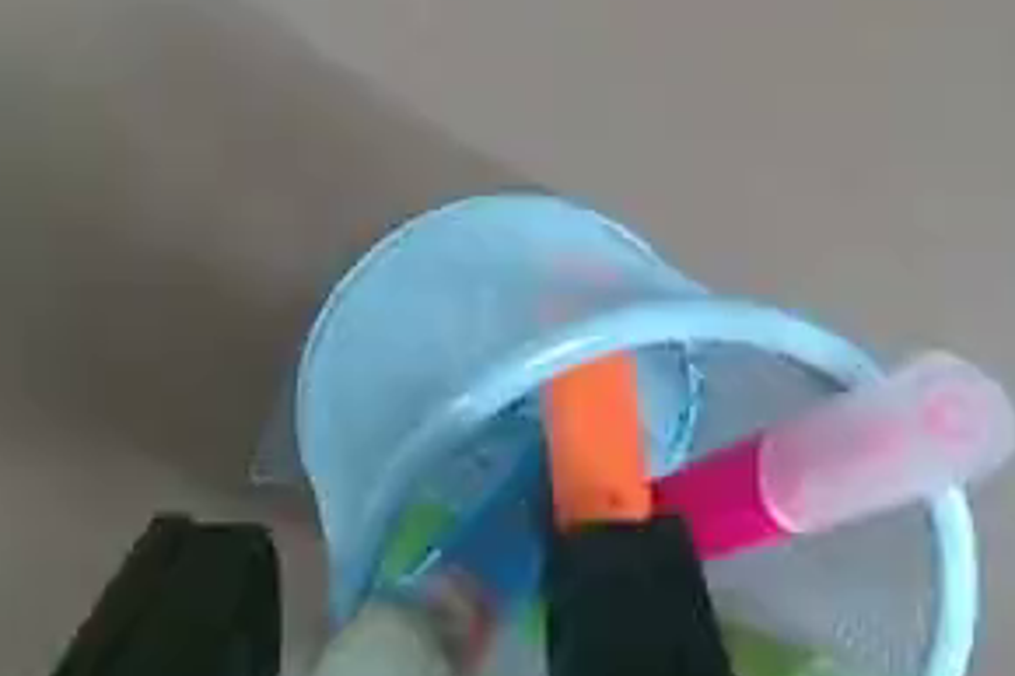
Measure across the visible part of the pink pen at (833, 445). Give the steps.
Real size: about 1.3 cm
Edge pixels: (816, 407), (866, 516)
Size in the image = sqrt((866 - 816)^2 + (516 - 407)^2) = 120 px
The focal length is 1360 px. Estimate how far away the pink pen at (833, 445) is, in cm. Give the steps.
Depth = focal length * real size / size in the image = 1360 * 1.3 / 120 = 14.7 cm
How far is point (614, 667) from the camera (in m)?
0.115
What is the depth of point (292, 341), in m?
0.254
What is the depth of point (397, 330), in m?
0.239
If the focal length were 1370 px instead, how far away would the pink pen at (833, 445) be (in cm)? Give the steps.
Depth = focal length * real size / size in the image = 1370 * 1.3 / 120 = 14.8 cm
